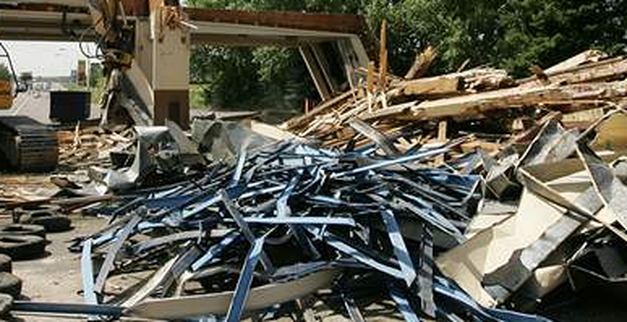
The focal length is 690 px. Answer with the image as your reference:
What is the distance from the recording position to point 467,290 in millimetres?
5185

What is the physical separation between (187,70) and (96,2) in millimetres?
5673

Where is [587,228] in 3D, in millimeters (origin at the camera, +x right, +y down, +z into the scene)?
(2010, 494, 5108)

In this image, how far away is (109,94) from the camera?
17529 mm

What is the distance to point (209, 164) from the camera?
10248 millimetres

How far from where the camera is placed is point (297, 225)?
5.91 m

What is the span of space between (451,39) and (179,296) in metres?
27.5

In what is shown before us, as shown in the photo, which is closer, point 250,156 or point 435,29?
point 250,156

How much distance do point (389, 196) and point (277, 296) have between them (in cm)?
172

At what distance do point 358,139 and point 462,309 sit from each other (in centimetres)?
669

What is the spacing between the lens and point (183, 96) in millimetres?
20688

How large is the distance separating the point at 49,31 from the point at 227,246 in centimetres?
1943

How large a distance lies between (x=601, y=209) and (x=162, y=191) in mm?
5050

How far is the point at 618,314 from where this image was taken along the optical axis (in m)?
5.17

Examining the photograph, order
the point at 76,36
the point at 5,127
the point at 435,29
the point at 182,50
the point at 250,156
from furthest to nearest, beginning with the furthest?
the point at 435,29 → the point at 182,50 → the point at 76,36 → the point at 5,127 → the point at 250,156

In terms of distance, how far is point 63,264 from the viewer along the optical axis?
277 inches

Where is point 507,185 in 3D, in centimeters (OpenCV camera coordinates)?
(177, 22, 630)

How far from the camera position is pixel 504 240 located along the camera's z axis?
17.7 feet

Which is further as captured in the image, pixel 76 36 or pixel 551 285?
pixel 76 36

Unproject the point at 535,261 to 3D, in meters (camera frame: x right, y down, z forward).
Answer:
(1.57, 0.71, 4.96)

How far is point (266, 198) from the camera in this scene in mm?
6738

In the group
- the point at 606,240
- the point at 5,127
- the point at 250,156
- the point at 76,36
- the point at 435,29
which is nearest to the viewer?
the point at 606,240

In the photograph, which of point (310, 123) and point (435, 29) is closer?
point (310, 123)
